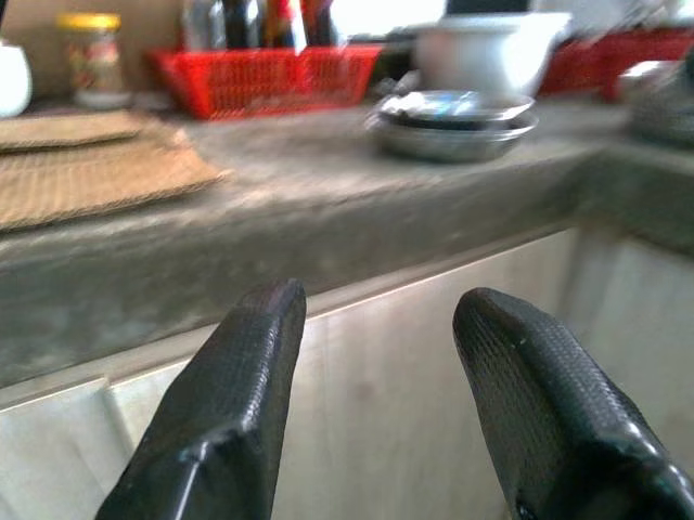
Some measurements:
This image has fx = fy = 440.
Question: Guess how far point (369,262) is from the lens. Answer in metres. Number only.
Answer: 0.36

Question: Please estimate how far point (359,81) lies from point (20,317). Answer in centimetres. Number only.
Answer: 56

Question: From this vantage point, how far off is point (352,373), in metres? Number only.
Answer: 0.40

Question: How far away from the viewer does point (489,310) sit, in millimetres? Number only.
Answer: 88

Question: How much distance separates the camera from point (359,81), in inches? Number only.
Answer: 27

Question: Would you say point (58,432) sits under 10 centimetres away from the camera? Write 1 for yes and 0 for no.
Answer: 0

